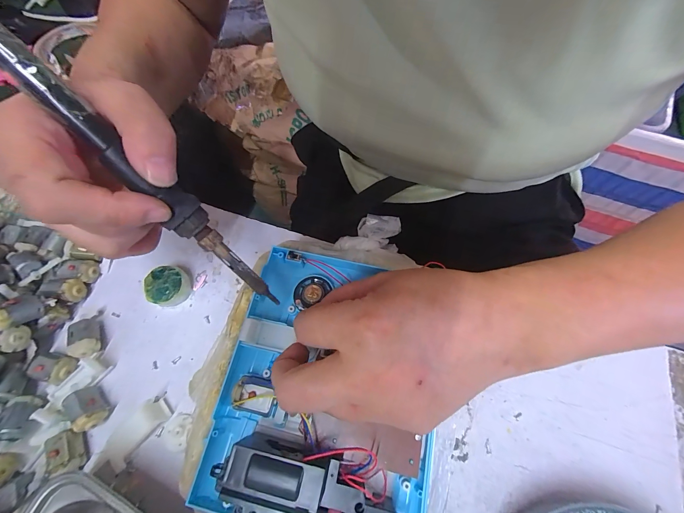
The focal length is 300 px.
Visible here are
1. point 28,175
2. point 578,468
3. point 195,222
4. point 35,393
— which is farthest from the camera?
point 35,393

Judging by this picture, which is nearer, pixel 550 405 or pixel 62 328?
pixel 550 405

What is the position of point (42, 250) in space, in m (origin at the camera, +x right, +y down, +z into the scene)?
(-0.258, -0.005, 0.254)

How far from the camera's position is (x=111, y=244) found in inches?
6.19

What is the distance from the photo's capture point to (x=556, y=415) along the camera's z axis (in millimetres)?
215

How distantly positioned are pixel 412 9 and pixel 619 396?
0.967 ft

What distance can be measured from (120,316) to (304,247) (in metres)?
0.169

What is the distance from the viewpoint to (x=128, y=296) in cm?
25.9

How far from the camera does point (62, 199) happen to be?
0.120 m

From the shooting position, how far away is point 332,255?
0.227 m

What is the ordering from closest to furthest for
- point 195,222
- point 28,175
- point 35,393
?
point 28,175 → point 195,222 → point 35,393

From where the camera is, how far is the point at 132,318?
250 mm

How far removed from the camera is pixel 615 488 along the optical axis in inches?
7.82

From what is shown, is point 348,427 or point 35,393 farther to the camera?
point 35,393

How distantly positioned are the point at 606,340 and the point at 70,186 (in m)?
0.257

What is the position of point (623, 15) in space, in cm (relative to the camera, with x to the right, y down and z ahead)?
(12.2, -10.4, 12.8)

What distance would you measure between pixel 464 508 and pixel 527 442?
6.2 centimetres

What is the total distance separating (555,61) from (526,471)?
9.88 inches

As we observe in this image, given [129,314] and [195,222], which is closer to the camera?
[195,222]

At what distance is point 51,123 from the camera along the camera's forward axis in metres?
0.131

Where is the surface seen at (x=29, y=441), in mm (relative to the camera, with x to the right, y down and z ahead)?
(-218, 129, 206)

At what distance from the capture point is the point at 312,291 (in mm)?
209

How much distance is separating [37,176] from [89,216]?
21mm
